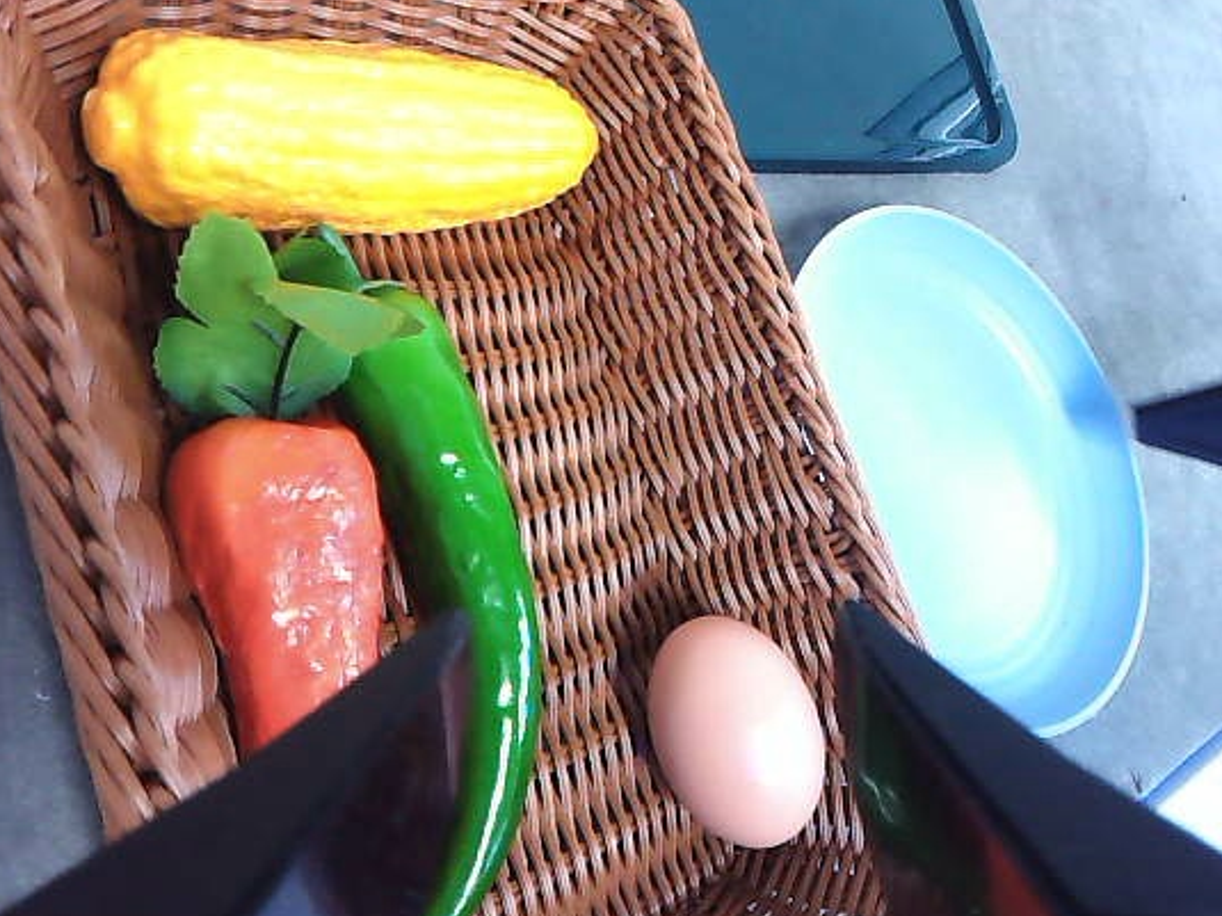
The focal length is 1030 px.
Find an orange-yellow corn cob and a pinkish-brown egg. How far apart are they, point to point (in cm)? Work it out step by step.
Orange-yellow corn cob: pixel (339, 129), depth: about 23.9 cm
Pinkish-brown egg: pixel (738, 727), depth: about 26.2 cm
Difference in the image plane: about 17.3 cm
Depth difference = 26.2 - 23.9 = 2.3 cm
Total distance = sqrt(difference in the image plane^2 + depth difference^2) = sqrt(17.3^2 + 2.3^2) = 17.5 cm
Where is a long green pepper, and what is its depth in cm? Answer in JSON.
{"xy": [455, 521], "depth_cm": 24.3}
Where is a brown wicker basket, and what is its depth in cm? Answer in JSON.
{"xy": [684, 407], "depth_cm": 31.0}
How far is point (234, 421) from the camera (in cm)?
21.5
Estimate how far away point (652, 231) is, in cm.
31.5
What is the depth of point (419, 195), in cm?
25.9
